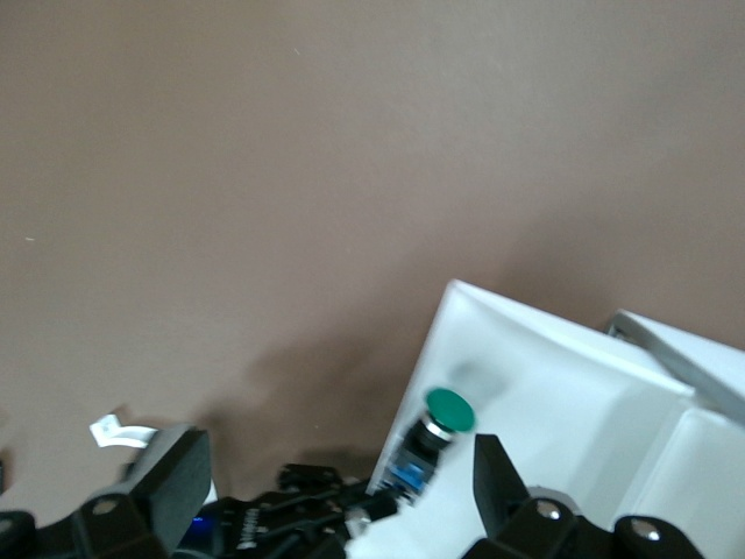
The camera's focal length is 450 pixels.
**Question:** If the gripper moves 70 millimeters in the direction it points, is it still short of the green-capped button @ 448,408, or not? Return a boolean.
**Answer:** True

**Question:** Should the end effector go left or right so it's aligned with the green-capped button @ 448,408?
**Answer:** Right

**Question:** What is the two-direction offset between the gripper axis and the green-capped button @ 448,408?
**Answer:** 65 millimeters to the right, 50 millimeters down

